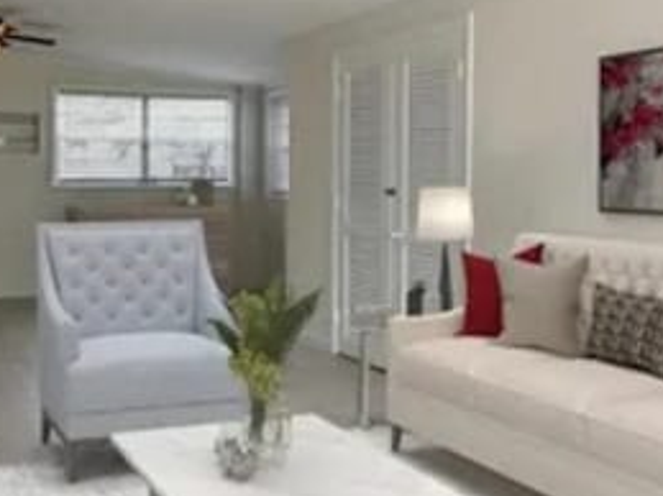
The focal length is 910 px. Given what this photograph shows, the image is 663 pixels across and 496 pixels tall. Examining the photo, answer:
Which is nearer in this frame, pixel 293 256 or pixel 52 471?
pixel 52 471

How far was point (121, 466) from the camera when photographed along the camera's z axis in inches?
150

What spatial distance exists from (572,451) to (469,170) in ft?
7.06

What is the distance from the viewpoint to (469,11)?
501 centimetres

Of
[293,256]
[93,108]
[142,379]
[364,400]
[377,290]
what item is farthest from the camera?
[93,108]

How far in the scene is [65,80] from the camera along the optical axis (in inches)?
343

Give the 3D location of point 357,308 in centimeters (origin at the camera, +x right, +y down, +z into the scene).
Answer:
(15, 39, 616)

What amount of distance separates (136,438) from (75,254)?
4.69 feet

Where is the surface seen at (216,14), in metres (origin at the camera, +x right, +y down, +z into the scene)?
(-0.80, -1.62, 6.13)

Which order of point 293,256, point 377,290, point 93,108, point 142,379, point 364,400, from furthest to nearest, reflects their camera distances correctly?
point 93,108 > point 293,256 > point 377,290 > point 364,400 > point 142,379

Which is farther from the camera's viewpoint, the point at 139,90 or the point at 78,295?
the point at 139,90

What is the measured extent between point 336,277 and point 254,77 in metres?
3.50

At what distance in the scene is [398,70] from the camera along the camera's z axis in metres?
5.62

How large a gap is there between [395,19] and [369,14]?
0.28 m

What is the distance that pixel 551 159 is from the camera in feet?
15.0

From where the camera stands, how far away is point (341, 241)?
628 cm

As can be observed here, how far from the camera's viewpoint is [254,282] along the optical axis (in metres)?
9.49

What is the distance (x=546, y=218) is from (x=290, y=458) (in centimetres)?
230

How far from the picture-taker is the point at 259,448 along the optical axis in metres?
2.63

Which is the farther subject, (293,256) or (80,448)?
(293,256)

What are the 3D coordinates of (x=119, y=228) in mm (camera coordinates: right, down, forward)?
(-1010, -90, 4216)

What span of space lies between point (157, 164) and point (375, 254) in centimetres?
407

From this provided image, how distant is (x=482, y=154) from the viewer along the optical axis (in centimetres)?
498
